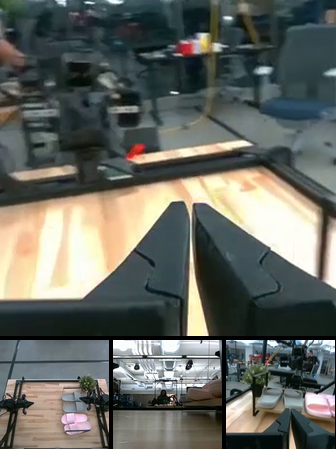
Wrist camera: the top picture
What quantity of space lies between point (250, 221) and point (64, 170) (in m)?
0.44

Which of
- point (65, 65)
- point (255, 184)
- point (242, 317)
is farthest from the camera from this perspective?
point (255, 184)

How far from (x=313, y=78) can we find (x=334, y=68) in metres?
0.17

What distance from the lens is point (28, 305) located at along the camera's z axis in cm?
3.6

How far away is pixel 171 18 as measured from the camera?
4560 mm

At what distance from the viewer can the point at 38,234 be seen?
2.011ft

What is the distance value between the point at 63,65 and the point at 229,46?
4.37 m

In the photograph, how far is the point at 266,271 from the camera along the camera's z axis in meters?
0.07

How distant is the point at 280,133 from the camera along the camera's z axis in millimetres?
3676

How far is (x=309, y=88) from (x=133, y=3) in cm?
251.9

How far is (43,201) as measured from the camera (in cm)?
73.0

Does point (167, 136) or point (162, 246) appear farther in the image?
point (167, 136)

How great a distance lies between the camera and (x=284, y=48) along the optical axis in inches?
125.14

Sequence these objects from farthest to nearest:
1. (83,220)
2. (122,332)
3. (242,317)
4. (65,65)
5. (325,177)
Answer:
(325,177) > (83,220) > (65,65) > (242,317) > (122,332)

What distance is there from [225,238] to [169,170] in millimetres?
714

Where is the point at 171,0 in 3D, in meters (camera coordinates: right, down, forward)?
(0.047, -2.030, 4.492)

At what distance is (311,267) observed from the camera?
49.2 centimetres

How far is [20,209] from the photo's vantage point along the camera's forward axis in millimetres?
704

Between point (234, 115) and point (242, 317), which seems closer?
point (242, 317)

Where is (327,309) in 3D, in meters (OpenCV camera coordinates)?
(0.016, 0.014, 0.038)

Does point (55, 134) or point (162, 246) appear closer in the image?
point (162, 246)

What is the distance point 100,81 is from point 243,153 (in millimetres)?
404

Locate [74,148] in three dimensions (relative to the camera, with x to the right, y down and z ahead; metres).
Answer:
(-0.181, -0.038, 0.730)
